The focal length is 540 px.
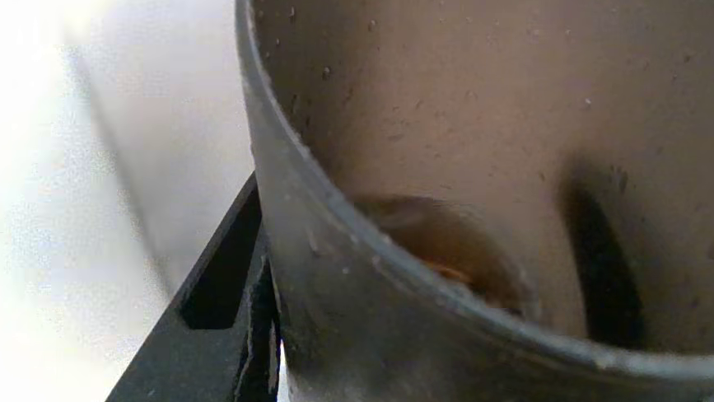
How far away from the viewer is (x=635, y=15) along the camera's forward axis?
0.352 feet

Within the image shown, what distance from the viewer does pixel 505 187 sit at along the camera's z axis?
15.4 centimetres

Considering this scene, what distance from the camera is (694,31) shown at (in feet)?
0.33

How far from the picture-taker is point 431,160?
159mm

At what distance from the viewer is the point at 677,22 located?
101 millimetres

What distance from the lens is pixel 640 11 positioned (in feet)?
0.35
